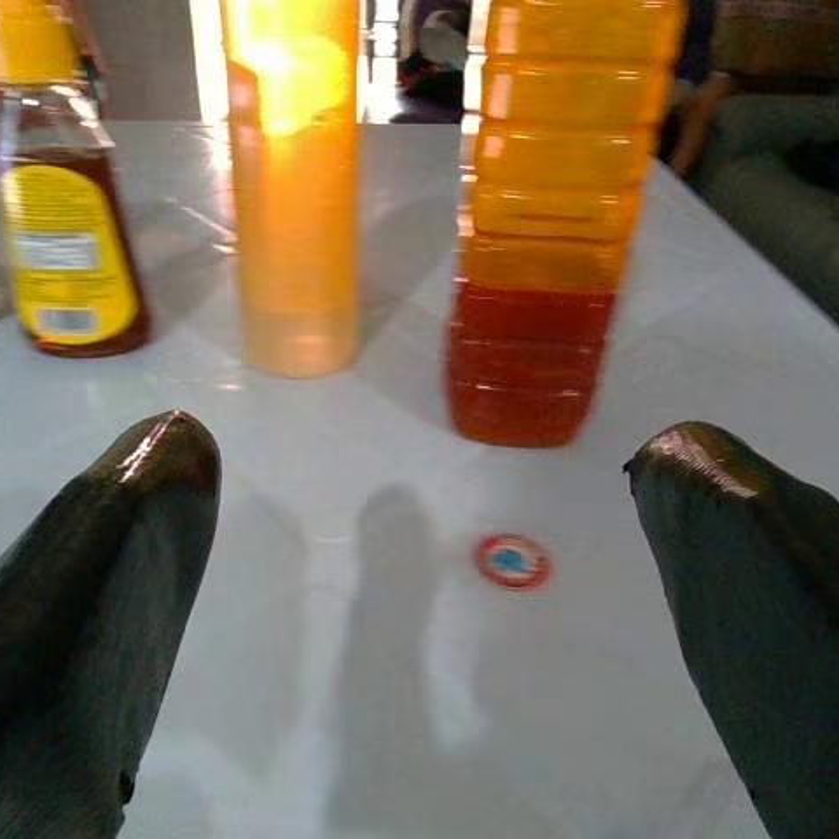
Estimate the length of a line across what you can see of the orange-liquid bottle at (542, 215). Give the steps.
Real span ≈ 5.4 cm
Endpoints: (464, 202), (635, 231)
Span in pixels = √((635 − 464)² + (231 − 202)²) = 173 px
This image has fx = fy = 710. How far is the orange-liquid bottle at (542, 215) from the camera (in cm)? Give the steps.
Distance = focal length × real span ÷ span in pixels = 710 × 5.4 ÷ 173 = 22.2 cm
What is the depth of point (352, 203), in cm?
27.1
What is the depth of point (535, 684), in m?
0.172
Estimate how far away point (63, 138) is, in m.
0.265
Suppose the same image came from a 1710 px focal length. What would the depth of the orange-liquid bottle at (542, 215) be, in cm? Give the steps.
Distance = focal length × real span ÷ span in pixels = 1710 × 5.4 ÷ 173 = 53.4 cm
